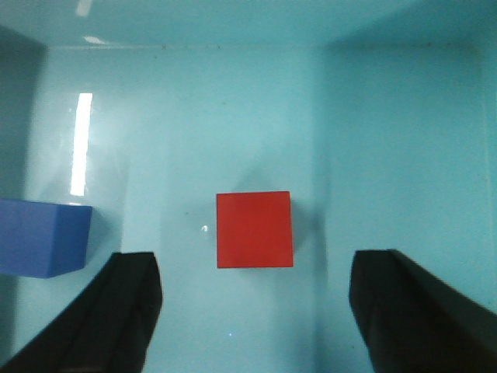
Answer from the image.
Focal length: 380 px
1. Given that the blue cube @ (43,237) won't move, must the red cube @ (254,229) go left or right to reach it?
Left.
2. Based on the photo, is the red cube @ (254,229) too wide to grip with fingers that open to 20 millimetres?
Yes.
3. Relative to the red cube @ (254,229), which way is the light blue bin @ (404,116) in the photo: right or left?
Right.
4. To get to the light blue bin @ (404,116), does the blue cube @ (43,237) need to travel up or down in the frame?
Up.
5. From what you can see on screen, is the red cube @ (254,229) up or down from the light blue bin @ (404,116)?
Down.
